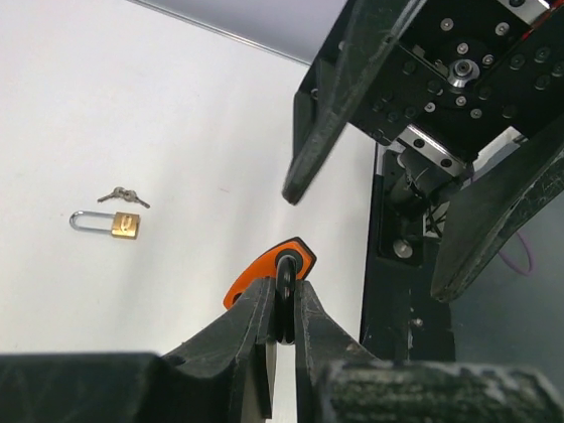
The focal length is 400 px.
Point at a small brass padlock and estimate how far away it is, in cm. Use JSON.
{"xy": [125, 226], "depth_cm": 45.7}
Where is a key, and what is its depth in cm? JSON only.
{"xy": [129, 195], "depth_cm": 48.5}
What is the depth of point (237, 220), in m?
0.52
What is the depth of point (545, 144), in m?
0.17
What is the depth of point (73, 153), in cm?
48.8
